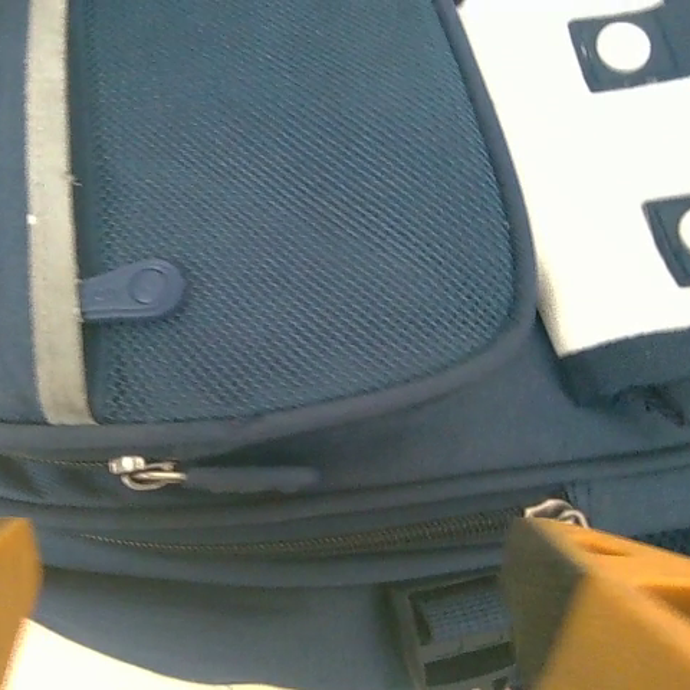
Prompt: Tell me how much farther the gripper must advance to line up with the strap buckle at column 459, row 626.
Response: 26 millimetres

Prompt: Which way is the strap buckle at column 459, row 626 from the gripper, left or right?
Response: right

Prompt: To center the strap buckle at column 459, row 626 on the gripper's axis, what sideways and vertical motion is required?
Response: right 47 millimetres, then down 55 millimetres

